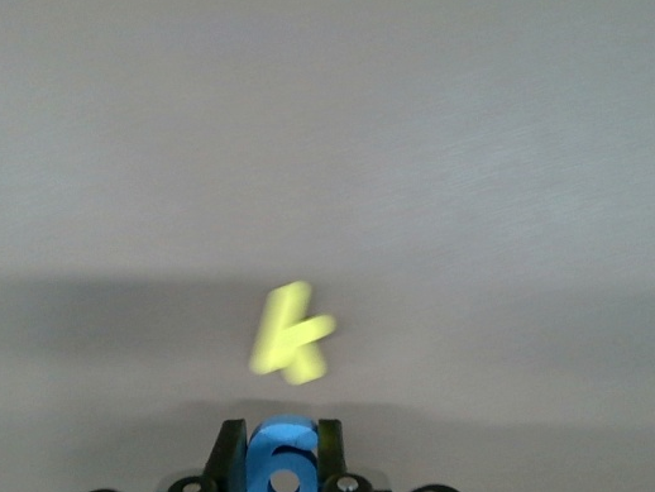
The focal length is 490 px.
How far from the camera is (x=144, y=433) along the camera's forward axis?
0.184 meters

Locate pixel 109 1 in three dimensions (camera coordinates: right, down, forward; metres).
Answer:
(-0.083, -0.092, 0.185)

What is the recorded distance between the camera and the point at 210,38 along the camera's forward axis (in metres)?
0.186

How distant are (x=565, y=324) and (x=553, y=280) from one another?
18 mm

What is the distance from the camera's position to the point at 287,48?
18.6 cm

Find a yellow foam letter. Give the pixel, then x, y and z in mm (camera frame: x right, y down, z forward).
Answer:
[292,332], at (-13, 31, 175)

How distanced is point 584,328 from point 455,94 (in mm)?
101

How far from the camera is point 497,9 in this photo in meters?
0.187

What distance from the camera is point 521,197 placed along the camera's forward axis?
187 mm

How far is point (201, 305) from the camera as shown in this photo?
0.606ft

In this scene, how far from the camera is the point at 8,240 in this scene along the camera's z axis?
184 mm

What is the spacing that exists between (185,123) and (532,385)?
0.166 m

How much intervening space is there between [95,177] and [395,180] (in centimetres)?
11.4

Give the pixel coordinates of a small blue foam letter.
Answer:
[282,472]

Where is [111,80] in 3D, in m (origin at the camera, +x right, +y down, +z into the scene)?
(-0.082, -0.063, 0.185)

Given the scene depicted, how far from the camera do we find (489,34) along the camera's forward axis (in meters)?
0.187
